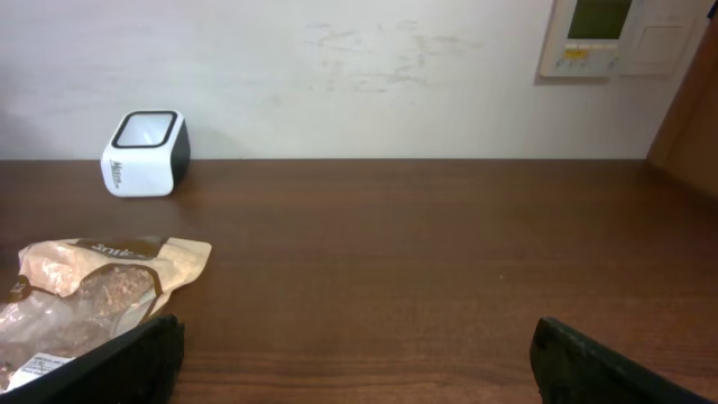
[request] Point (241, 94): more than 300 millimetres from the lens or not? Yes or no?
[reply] yes
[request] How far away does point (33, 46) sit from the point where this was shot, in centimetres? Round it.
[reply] 53 centimetres
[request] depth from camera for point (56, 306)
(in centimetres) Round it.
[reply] 28 centimetres
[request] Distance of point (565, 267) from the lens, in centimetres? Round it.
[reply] 39 centimetres
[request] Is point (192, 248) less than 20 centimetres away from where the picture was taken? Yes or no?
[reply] no
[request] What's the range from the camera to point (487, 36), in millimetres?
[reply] 561 millimetres
